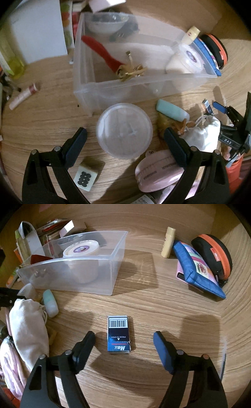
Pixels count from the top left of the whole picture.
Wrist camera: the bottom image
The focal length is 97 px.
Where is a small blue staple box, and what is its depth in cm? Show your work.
Pixel: (118, 334)
Opposite edges: (107, 334), (129, 334)
Span in the image = 129 - 107 = 22 px
Real span ≈ 2.7 cm
Depth = focal length * real span / span in the image = 97 * 2.7 / 22 = 11.9 cm
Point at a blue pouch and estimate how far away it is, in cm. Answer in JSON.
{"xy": [197, 271], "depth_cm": 12.6}
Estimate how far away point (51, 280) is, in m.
0.137
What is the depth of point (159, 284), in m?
0.176
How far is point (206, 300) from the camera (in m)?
0.161
